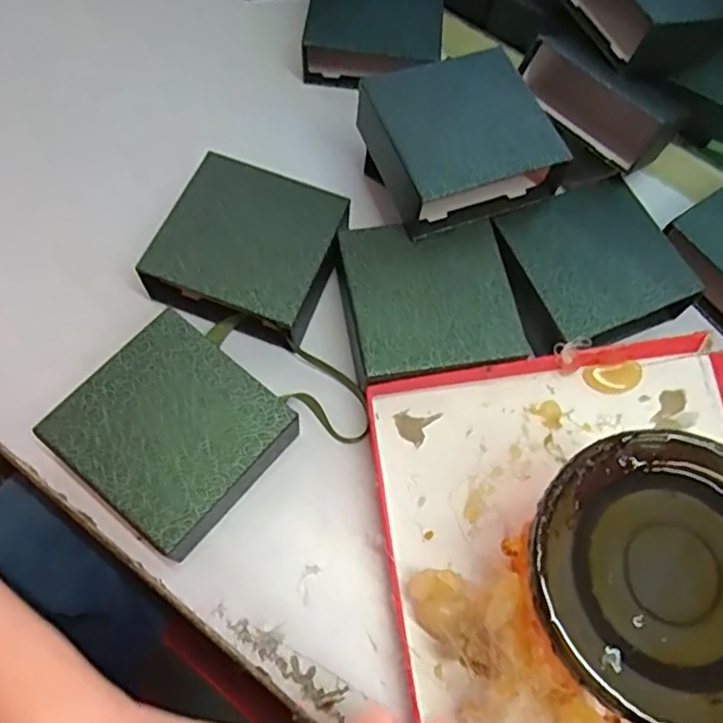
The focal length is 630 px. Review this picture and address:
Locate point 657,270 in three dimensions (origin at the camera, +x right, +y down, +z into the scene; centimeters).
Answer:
(17.2, -5.3, 36.7)

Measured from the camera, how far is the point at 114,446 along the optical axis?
30.5cm

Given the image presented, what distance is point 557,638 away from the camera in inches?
9.66

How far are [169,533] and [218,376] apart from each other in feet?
0.26

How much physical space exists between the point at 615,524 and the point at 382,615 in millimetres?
123

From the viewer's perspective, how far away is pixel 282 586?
1.044 ft

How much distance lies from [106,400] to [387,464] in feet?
0.48

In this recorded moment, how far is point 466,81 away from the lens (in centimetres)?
36.2

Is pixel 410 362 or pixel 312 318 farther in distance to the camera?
pixel 312 318

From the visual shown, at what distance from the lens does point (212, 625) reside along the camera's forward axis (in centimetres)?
31.0

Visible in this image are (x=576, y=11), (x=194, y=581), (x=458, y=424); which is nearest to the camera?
(x=194, y=581)

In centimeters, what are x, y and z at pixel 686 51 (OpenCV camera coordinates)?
(21.6, -20.6, 42.1)

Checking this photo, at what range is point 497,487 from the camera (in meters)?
0.34

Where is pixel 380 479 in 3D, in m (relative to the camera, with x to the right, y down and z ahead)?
(0.010, 0.063, 0.338)

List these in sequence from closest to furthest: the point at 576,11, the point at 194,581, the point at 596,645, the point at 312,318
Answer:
the point at 596,645 → the point at 194,581 → the point at 312,318 → the point at 576,11

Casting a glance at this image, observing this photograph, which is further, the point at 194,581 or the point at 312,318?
the point at 312,318

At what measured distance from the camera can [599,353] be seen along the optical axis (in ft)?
1.15

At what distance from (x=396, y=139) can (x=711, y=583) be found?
0.859ft

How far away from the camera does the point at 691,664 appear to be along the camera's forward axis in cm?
24.7

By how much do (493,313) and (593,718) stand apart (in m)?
0.20

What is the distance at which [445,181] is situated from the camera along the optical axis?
0.33m

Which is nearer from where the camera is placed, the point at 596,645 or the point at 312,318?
the point at 596,645

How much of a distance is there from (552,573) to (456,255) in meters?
0.18
